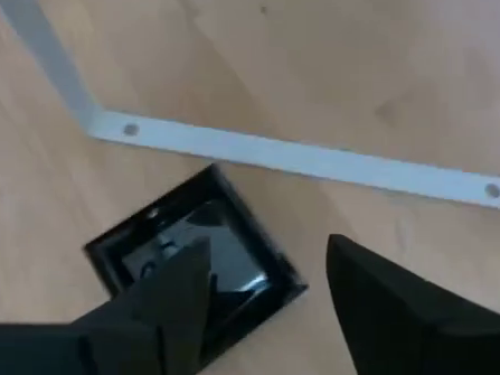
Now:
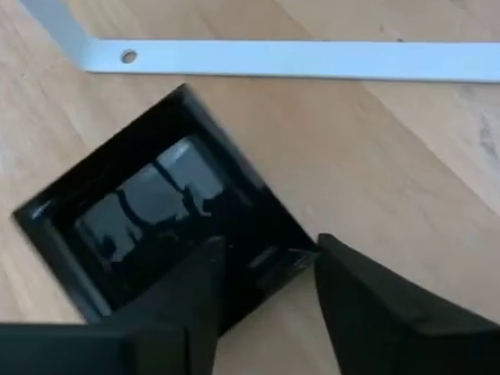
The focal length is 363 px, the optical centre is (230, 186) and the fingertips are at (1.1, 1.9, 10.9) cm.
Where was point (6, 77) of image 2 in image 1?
[15, 131]
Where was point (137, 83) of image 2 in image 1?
[136, 153]
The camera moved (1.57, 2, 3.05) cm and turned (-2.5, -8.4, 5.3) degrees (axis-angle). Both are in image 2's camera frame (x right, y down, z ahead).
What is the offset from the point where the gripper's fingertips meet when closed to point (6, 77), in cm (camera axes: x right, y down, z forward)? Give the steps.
In image 1: (15, 131)
Lens distortion: small
Without the rotation = (15, 131) rotated by (2.5, 8.4, -5.3) degrees = (76, 136)
Disparity in x = 76 - 6 = 70 px
Pixels from centre = 76 - 230 = -154 px
Depth = (focal length * move right - pixels from centre * move ahead) / disparity = (363 * 1.57 - (-154) * 3.05) / 70 = (569.91 - (-469.7)) / 70 = 1039.61 / 70 = 14.9 cm
Right of the camera = (x - centre x) * depth / focal length = (6 - 230) * 14.9 / 363 = -9.2 cm
Down from the camera = (y - centre y) * depth / focal length = (77 - 186) * 14.9 / 363 = -4.5 cm
Offset = (right, down, depth) - fingertips = (-9.2, -4.5, 14.9) - (1.1, 1.9, 10.9) = (-10.3, -6.4, 4.0) cm
Would the fingertips close on that exact spot? no
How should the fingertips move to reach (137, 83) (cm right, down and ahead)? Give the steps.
In image 1: (136, 153)
Lens distortion: small
Without the rotation = (136, 153) rotated by (2.5, 8.4, -5.3) degrees = (187, 144)
Disparity in y = 144 - 83 = 61 px
Pixels from centre = 144 - 186 = -42 px
Depth = (focal length * move down - pixels from centre * move ahead) / disparity = (363 * 2 - (-42) * 3.05) / 61 = (726 - (-128.1)) / 61 = 854.1 / 61 = 14.0 cm
Right of the camera = (x - centre x) * depth / focal length = (137 - 230) * 14.0 / 363 = -3.6 cm
Down from the camera = (y - centre y) * depth / focal length = (83 - 186) * 14.0 / 363 = -4.0 cm
Offset = (right, down, depth) - fingertips = (-3.6, -4.0, 14.0) - (1.1, 1.9, 10.9) = (-4.7, -5.9, 3.1) cm
Would the fingertips close on that exact spot? no
